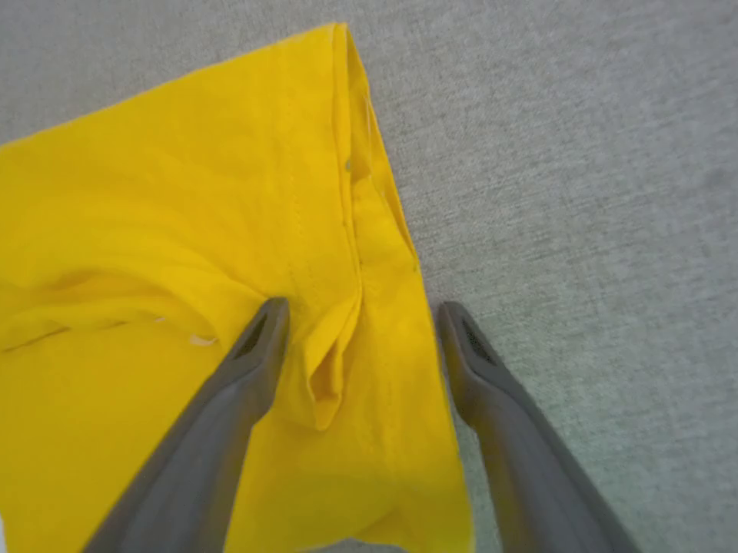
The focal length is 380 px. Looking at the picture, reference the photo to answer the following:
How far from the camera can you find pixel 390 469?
98 mm

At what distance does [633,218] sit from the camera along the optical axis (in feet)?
0.316

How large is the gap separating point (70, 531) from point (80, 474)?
0.017m

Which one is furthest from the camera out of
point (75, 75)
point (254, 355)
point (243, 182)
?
point (75, 75)

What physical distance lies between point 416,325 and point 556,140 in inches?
2.40

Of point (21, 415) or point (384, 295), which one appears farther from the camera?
point (21, 415)

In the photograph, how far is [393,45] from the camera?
0.373ft

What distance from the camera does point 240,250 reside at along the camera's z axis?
10.8 cm

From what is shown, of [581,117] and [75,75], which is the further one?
[75,75]

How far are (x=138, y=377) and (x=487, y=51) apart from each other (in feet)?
0.470

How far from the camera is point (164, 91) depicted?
0.361 feet

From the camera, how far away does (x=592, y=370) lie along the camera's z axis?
9.5cm

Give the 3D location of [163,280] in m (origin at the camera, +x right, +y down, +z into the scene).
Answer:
(-0.059, 0.001, 0.107)

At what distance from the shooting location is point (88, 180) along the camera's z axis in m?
0.117

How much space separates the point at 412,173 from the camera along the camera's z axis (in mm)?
108

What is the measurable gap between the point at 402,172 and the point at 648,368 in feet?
0.257

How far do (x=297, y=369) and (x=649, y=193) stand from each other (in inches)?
3.93

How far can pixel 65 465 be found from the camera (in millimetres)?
117

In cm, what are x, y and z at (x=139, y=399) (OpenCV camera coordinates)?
(-7.2, 3.9, 11.5)

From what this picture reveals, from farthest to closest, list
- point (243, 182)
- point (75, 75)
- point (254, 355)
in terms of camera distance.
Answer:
1. point (75, 75)
2. point (243, 182)
3. point (254, 355)

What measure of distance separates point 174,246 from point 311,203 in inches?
1.77

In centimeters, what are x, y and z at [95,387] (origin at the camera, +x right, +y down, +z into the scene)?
(-9.0, 3.7, 11.9)
